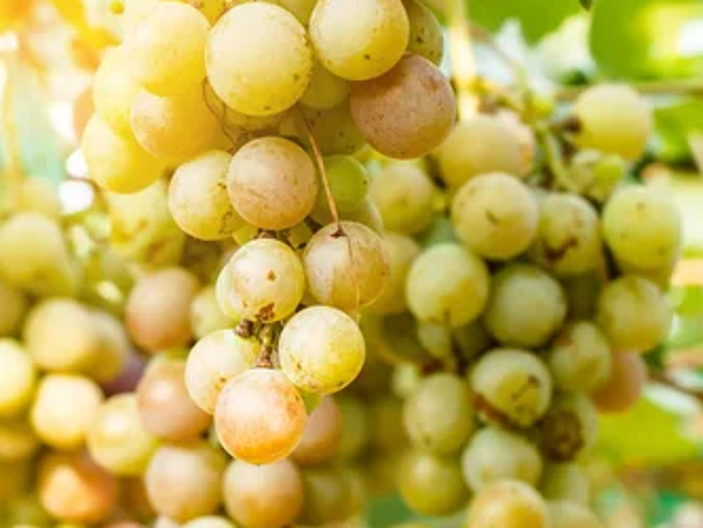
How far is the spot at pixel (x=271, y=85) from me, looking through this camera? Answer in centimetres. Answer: About 30.9 centimetres.
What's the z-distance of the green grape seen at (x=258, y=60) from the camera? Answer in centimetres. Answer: About 30.7 centimetres.
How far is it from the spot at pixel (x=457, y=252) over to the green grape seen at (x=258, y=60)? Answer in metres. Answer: About 0.141 metres.
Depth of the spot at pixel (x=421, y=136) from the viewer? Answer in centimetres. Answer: About 32.6 centimetres.
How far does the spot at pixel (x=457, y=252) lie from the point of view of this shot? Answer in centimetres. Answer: About 43.8 centimetres.
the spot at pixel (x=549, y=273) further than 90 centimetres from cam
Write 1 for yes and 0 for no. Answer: 0
